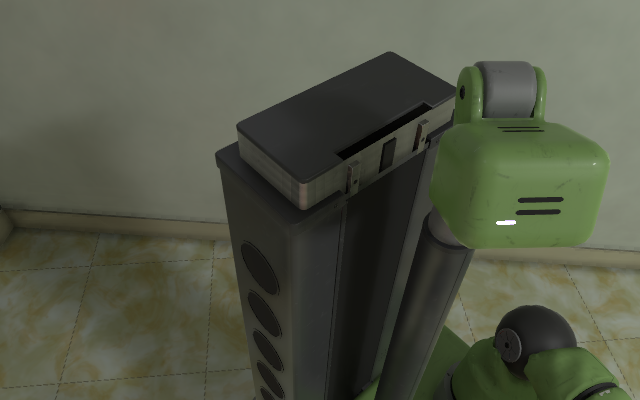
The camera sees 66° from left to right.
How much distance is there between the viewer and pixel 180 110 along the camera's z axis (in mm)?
1351

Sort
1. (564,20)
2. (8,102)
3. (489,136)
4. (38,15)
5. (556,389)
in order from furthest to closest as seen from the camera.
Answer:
(8,102) → (38,15) → (564,20) → (556,389) → (489,136)

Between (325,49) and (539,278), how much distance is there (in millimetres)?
1071

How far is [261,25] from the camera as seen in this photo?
1157mm

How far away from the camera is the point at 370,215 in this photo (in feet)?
1.682

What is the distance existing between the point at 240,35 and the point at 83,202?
2.819 ft

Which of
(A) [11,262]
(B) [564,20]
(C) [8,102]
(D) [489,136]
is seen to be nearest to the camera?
(D) [489,136]

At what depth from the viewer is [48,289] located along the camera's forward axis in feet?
5.200

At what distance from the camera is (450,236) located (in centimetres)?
42.8

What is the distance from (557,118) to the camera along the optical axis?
4.242ft

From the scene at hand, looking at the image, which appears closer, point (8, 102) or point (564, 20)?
point (564, 20)

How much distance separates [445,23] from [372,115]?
77.0cm

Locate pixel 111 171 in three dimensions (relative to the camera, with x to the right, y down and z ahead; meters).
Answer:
(-0.645, -0.088, 1.538)

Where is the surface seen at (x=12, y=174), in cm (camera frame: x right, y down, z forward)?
(-97.4, -8.1, 157.5)

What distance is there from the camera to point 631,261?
5.519ft

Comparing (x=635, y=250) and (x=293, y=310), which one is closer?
(x=293, y=310)

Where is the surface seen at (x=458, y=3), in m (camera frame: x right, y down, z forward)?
(0.304, -0.431, 1.091)

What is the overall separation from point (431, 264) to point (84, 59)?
1.135 meters

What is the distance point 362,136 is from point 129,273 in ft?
4.574

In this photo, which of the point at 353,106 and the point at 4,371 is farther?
the point at 4,371

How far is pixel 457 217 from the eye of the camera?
30.5 centimetres

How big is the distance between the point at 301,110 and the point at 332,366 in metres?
0.412

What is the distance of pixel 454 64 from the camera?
3.934 feet
